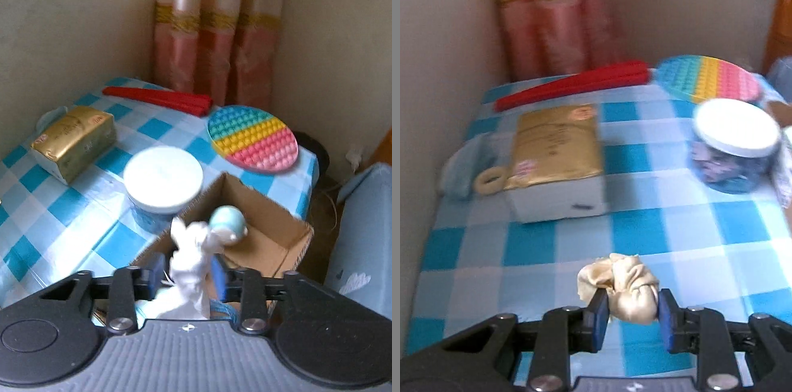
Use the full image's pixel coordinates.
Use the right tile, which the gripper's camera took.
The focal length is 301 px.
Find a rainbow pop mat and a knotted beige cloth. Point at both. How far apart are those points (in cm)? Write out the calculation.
Rainbow pop mat: pixel (708, 75), depth ≈ 51.4 cm
Knotted beige cloth: pixel (628, 288), depth ≈ 15.2 cm
Difference across the image ≈ 35.1 cm
Depth difference = 51.4 − 15.2 = 36.2 cm
Straight-line distance = √(difference across the image² + depth difference²) = √(35.1² + 36.2²) = 50.4 cm
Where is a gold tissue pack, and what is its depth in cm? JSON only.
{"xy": [553, 151], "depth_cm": 29.0}
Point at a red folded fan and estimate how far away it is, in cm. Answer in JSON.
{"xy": [573, 85], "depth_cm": 47.6}
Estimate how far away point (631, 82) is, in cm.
49.2
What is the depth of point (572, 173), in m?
0.27
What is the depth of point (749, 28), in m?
1.04
